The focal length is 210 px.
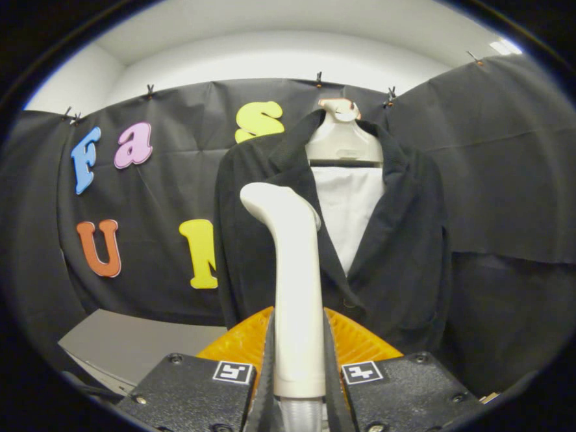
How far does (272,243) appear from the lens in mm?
278

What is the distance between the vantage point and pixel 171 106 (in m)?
0.659

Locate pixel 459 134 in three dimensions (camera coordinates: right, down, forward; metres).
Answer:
(0.552, -0.326, 0.455)

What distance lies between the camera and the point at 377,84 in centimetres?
82.7

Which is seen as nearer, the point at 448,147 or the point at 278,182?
the point at 278,182

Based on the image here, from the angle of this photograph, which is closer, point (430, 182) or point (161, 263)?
point (430, 182)

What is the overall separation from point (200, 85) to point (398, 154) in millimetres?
863

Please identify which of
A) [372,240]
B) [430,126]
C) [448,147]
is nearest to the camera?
[372,240]

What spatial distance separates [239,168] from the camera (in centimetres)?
30.1

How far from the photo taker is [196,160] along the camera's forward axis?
27.84 inches

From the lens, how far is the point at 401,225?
0.290 meters

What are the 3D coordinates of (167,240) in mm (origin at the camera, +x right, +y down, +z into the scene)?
(-463, 98, 702)

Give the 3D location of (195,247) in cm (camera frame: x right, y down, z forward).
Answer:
(-34.7, 12.8, 72.1)

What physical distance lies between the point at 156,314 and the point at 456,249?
3.969 ft

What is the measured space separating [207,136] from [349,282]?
0.744 m

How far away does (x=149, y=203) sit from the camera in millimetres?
680

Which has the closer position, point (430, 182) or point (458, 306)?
point (430, 182)

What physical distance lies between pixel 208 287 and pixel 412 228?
2.415ft

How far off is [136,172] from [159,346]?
718 mm

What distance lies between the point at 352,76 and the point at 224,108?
0.675 m

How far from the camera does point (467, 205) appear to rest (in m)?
0.454

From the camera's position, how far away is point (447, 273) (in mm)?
308

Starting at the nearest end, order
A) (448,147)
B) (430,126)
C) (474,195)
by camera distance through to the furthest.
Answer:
(474,195) < (448,147) < (430,126)
